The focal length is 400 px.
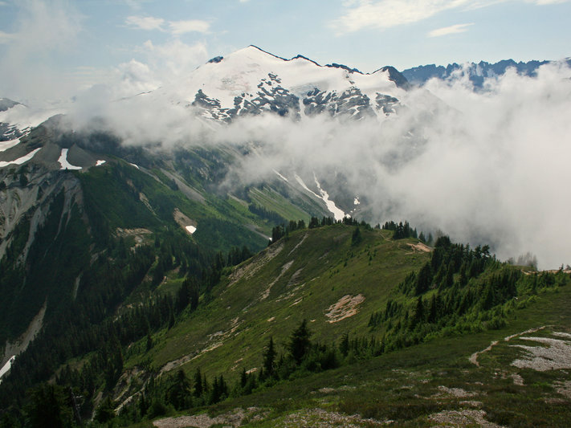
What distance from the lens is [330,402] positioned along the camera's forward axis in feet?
127

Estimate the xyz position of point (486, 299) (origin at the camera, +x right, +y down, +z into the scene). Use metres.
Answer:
(33.60, 14.28, 65.32)

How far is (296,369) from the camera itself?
5958 centimetres

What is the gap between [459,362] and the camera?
4362cm

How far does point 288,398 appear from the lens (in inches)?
1769

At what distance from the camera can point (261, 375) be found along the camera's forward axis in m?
61.6

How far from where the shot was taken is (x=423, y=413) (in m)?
30.8

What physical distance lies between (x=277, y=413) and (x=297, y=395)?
609 cm

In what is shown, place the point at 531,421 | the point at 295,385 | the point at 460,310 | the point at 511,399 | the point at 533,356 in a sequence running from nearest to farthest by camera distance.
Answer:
the point at 531,421
the point at 511,399
the point at 533,356
the point at 295,385
the point at 460,310

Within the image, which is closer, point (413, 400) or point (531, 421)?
point (531, 421)

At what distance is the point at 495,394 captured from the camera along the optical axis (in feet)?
109

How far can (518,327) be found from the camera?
53.9 m

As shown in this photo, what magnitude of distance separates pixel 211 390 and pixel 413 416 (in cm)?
4020

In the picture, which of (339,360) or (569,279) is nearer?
(339,360)

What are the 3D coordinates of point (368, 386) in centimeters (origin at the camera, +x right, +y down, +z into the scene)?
(884, 1841, 4193)

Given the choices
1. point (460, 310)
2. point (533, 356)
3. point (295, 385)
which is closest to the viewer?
point (533, 356)

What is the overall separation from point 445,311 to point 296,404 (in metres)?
36.8

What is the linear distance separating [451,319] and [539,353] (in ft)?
67.0

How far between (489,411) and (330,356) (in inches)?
1190

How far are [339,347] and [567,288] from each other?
135 feet

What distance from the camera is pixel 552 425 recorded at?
2582 cm

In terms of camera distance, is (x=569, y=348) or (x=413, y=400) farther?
(x=569, y=348)

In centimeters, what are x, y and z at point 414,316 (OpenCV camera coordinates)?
(2158, 1716, 6538)
